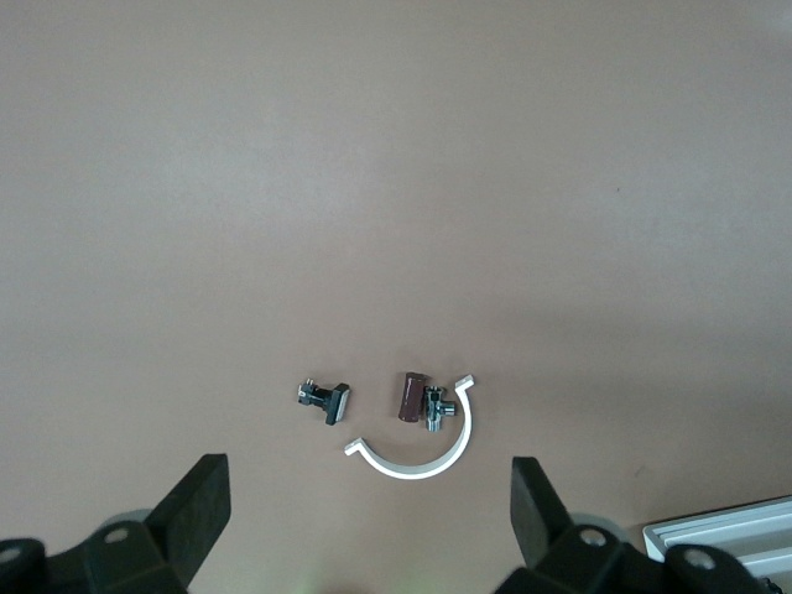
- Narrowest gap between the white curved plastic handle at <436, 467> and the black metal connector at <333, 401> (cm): 3.8 centimeters
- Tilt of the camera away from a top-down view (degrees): 7 degrees
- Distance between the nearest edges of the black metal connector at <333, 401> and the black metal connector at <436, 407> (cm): 10.0 centimeters
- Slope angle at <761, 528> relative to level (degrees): 2 degrees
